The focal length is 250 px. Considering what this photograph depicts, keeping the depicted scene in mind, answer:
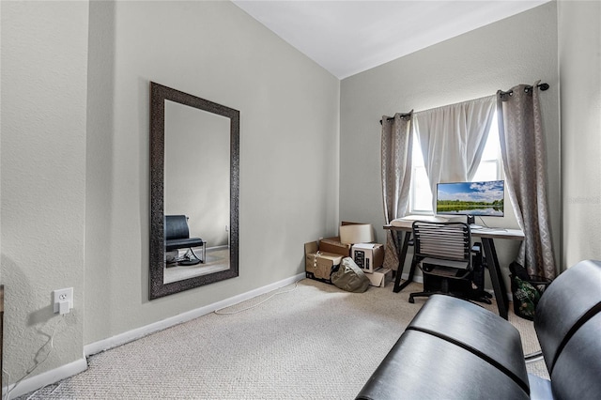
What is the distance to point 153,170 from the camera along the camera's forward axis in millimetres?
1861

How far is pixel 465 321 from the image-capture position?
103cm

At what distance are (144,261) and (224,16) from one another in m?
2.26

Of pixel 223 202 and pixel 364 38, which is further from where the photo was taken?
pixel 364 38

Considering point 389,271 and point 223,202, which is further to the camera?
point 389,271

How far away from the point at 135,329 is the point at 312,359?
127 centimetres

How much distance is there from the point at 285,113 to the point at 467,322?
104 inches

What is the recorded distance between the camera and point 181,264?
2059 millimetres

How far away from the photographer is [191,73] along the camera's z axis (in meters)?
2.11

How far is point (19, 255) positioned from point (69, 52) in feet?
3.82

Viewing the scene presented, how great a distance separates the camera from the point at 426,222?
2.36 metres

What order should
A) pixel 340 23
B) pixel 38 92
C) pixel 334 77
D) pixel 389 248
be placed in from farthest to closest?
pixel 334 77, pixel 389 248, pixel 340 23, pixel 38 92

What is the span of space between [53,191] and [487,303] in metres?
3.56

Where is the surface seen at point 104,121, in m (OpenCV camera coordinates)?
(-1.29, -0.52, 1.66)

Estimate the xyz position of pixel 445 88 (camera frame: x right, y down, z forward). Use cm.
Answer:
(171, -131, 297)

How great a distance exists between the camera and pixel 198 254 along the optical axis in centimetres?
219

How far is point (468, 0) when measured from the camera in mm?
2400

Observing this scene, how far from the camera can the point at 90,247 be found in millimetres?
1605

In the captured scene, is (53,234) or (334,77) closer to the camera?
(53,234)

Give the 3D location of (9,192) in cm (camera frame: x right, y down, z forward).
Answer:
(-148, -4, 128)

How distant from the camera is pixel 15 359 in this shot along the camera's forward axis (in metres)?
1.29

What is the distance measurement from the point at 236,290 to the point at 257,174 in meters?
1.20

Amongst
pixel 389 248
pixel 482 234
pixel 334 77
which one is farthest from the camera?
pixel 334 77
